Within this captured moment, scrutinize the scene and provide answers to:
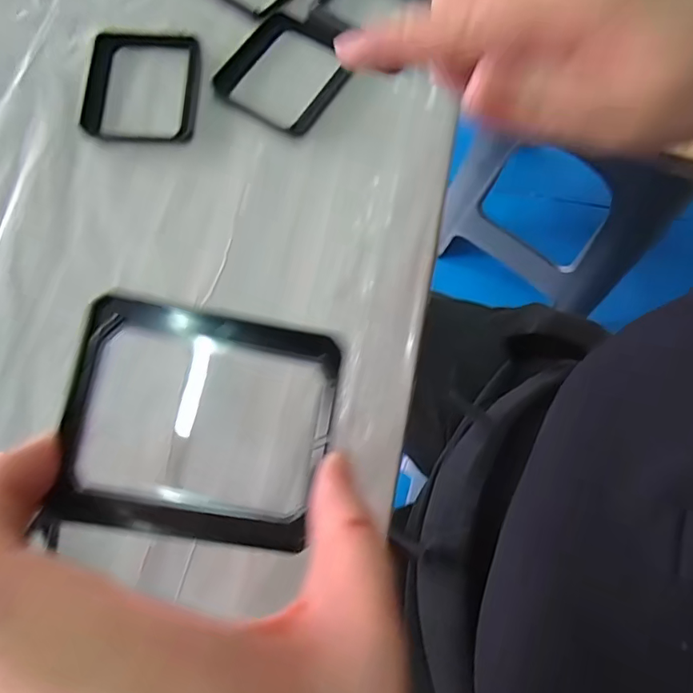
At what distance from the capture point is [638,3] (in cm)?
14.6

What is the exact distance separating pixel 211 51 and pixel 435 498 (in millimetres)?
337

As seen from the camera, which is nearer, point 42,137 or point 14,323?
point 14,323

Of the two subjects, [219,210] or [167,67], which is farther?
[167,67]

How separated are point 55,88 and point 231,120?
118 millimetres

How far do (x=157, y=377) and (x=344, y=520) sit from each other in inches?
2.90

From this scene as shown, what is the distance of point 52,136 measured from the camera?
304 millimetres

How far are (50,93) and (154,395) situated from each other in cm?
27.4

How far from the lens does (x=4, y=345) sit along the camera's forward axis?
0.27 metres

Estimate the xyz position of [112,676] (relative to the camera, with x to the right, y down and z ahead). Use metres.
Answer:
(-0.042, 0.059, 0.088)

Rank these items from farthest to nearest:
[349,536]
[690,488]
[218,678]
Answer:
[690,488]
[349,536]
[218,678]

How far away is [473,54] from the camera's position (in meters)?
0.16

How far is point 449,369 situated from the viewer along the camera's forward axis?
0.42 metres

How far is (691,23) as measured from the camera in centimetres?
14.4

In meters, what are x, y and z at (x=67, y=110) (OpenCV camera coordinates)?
(-0.174, -0.147, 0.309)

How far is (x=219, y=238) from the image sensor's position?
0.29 metres

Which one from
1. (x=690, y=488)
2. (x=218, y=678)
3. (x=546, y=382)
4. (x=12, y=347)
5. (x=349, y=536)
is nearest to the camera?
(x=218, y=678)

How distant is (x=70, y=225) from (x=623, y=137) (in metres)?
0.28

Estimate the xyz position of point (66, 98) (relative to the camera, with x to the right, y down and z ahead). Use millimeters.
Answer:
(-177, -157, 314)

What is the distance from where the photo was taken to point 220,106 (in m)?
0.32

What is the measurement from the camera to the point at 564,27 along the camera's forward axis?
0.15m

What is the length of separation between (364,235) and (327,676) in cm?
22.8

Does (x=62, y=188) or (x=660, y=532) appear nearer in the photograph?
(x=660, y=532)
